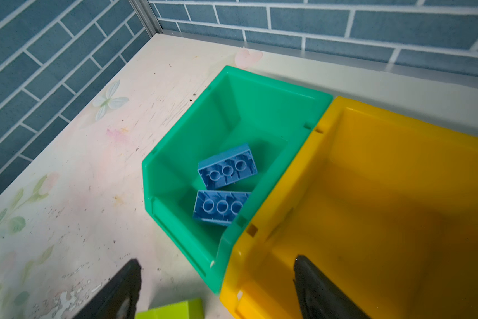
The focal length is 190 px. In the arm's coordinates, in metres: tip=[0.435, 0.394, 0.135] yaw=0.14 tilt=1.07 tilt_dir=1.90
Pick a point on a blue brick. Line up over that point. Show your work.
Blue brick: at (409, 28)
Spot straight below the gripper: (235, 273)
Gap right in the picture ≈ 0.221 m
Gap up in the picture ≈ 0.235 m
Picture right, in the arm's axes = (cos(yaw), sin(yaw)) = (cos(0.14), sin(0.14)) = (0.990, 0.140)
Picture up, in the arm's axes = (-sin(yaw), cos(yaw)) = (-0.140, 0.990)
Move = gap right × picture right + gap up × picture up = 0.221 × (0.990, 0.140) + 0.235 × (-0.140, 0.990) = (0.186, 0.264) m
Goal = tip + move = (0.435, 0.394) + (0.186, 0.264) = (0.621, 0.658) m
Distance to move = √(0.186² + 0.264²) = 0.323 m
Lined up to begin with (within 0.02 m)? 0.323 ≥ 0.02, so no
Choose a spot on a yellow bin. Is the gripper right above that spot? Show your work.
Yellow bin: at (370, 205)
Spot straight below the gripper: (235, 273)
Gap right in the picture ≈ 0.120 m
Gap up in the picture ≈ 0.053 m
Picture right, in the arm's axes = (cos(yaw), sin(yaw)) = (cos(0.14), sin(0.14)) = (0.990, 0.140)
Picture up, in the arm's axes = (-sin(yaw), cos(yaw)) = (-0.140, 0.990)
Move = gap right × picture right + gap up × picture up = 0.120 × (0.990, 0.140) + 0.053 × (-0.140, 0.990) = (0.111, 0.069) m
Goal = tip + move = (0.435, 0.394) + (0.111, 0.069) = (0.546, 0.463) m
Distance to move = √(0.111² + 0.069²) = 0.131 m
Lined up (within 0.02 m)? 0.131 ≥ 0.02, so no
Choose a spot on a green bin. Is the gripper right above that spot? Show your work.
Green bin: at (255, 110)
Spot straight below the gripper: (235, 273)
Gap right in the picture ≈ 0.030 m
Gap up in the picture ≈ 0.163 m
Picture right, in the arm's axes = (cos(yaw), sin(yaw)) = (cos(0.14), sin(0.14)) = (0.990, 0.140)
Picture up, in the arm's axes = (-sin(yaw), cos(yaw)) = (-0.140, 0.990)
Move = gap right × picture right + gap up × picture up = 0.030 × (0.990, 0.140) + 0.163 × (-0.140, 0.990) = (0.007, 0.166) m
Goal = tip + move = (0.435, 0.394) + (0.007, 0.166) = (0.442, 0.560) m
Distance to move = √(0.007² + 0.166²) = 0.166 m
Lined up (within 0.02 m)? 0.166 ≥ 0.02, so no
